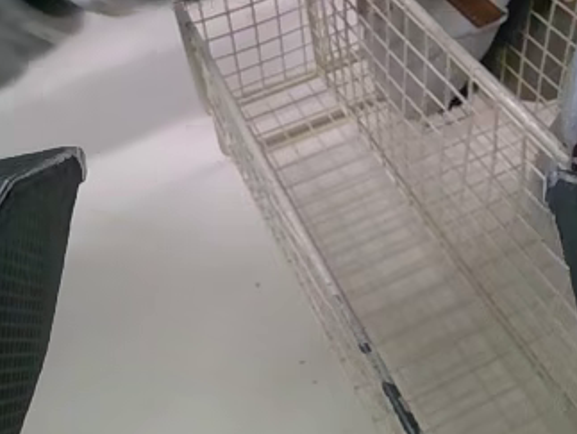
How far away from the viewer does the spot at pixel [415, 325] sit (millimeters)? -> It's roughly 304 mm from the lens.
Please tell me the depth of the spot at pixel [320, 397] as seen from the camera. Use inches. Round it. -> Around 11 in.
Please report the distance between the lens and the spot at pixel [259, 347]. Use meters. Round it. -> Approximately 0.31 m.
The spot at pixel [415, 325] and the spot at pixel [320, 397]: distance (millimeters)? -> Around 51 mm, point to point.
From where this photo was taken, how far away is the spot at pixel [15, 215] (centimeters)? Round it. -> It's about 8 cm away.
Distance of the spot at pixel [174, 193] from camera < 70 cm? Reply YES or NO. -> YES.
